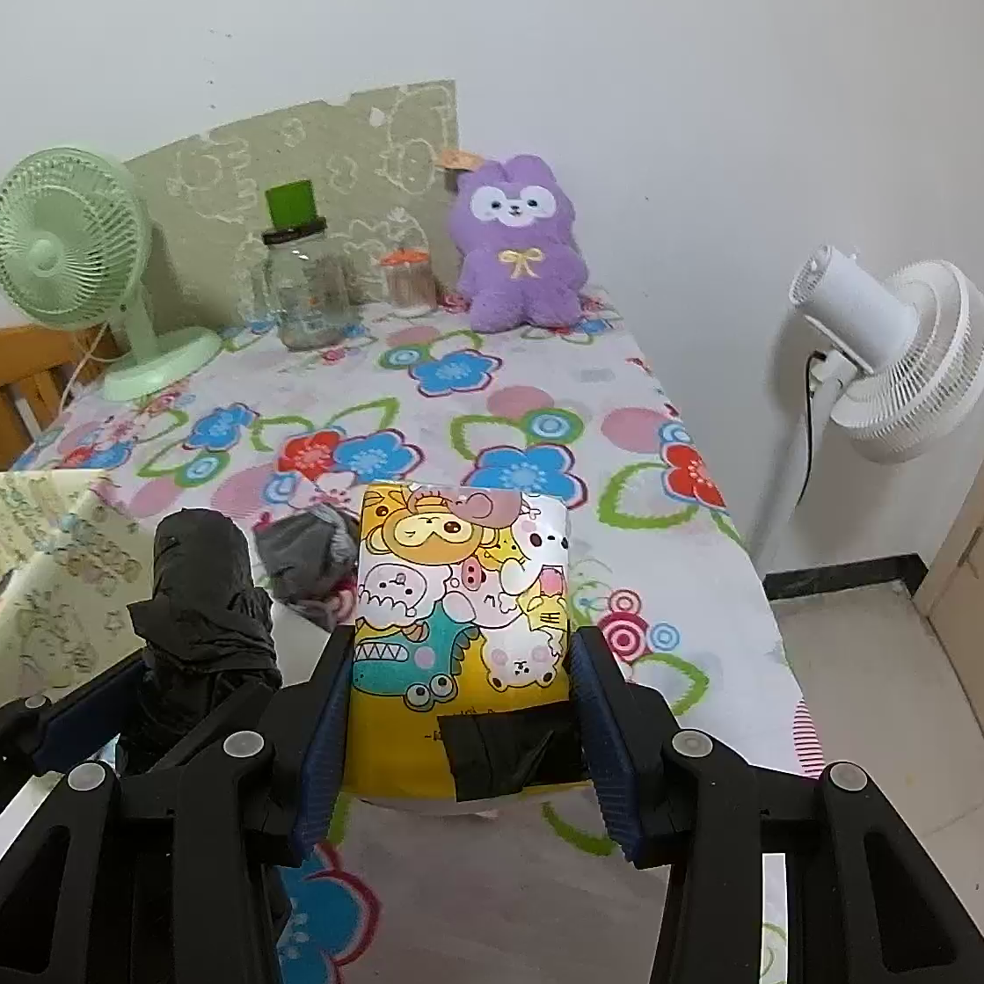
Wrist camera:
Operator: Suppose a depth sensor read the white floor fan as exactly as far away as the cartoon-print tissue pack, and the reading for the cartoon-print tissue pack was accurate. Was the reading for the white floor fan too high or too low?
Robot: Too low.
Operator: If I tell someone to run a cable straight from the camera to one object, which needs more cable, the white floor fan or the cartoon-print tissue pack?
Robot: The white floor fan.
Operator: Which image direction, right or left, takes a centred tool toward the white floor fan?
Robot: Right.
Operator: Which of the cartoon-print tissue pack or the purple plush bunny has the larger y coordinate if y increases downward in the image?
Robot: The cartoon-print tissue pack.
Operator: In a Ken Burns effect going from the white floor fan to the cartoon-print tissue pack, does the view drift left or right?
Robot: Left.
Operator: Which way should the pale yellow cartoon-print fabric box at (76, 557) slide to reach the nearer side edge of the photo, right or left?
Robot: Left.
